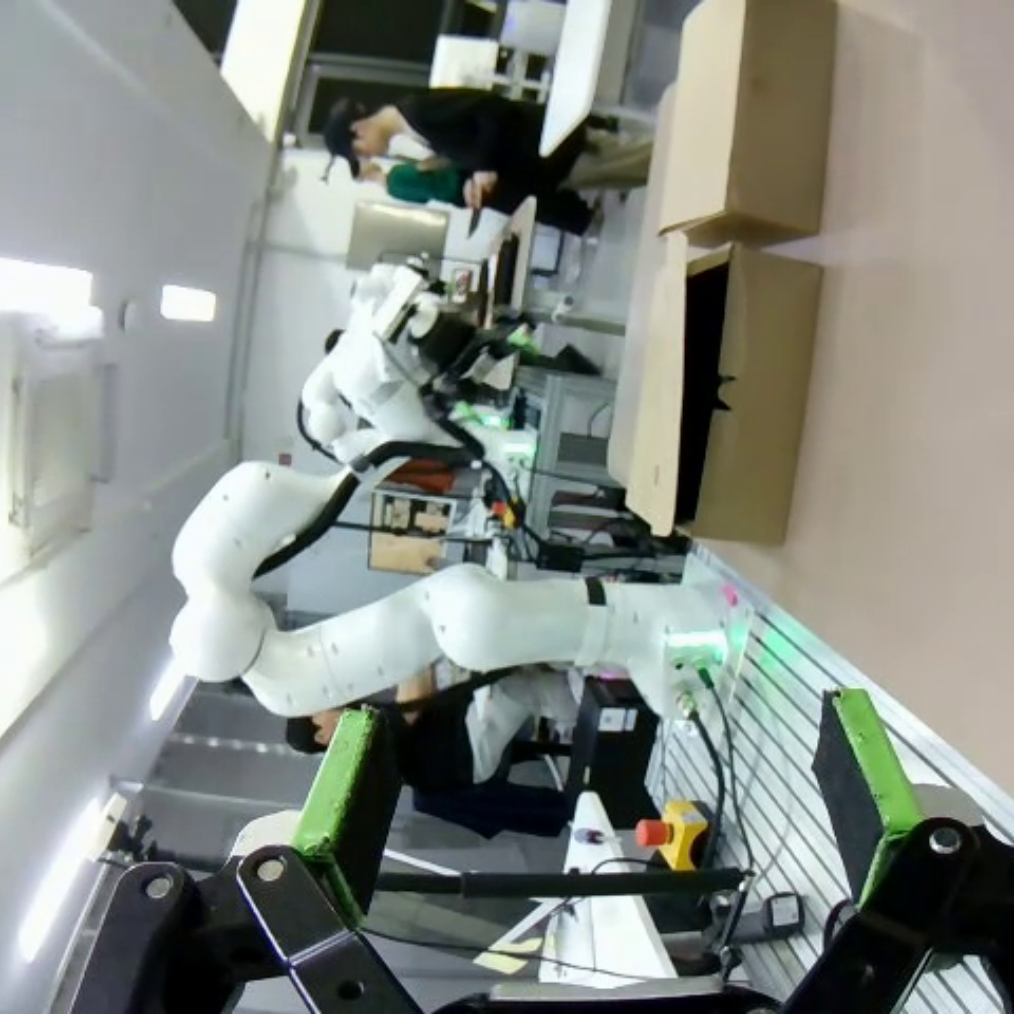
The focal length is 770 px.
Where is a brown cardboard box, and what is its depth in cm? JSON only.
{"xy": [748, 296], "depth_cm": 60.8}
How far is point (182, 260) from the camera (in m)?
3.84
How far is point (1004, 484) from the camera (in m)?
0.38
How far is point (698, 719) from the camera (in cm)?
97.4
